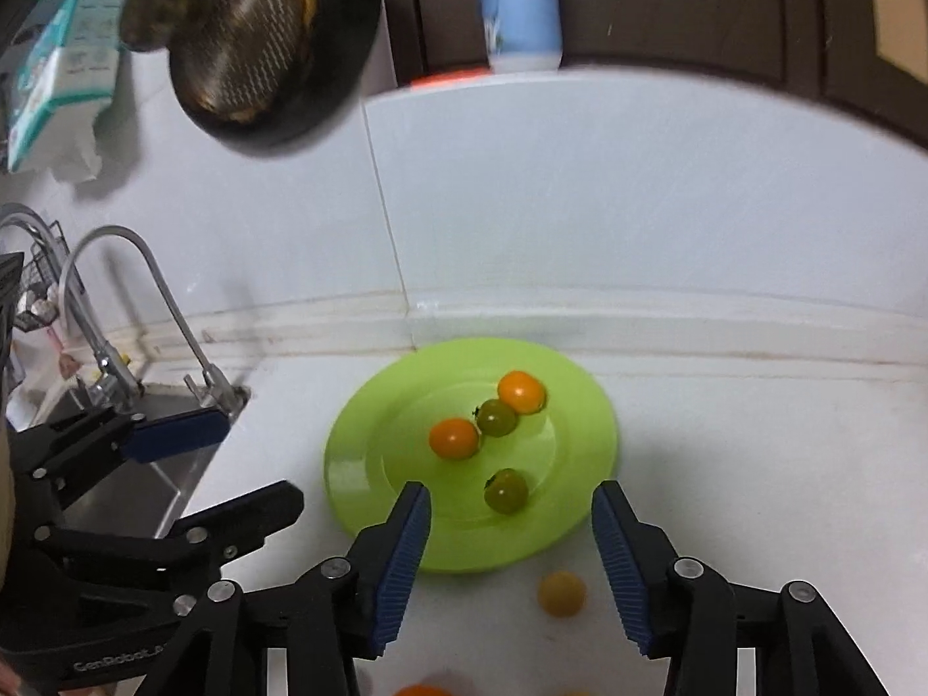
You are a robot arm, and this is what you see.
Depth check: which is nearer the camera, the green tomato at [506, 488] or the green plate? Should be the green tomato.
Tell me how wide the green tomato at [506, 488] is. The green tomato at [506, 488]: about 2.7 cm.
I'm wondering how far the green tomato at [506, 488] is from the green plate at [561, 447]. My estimate is 6.1 cm.
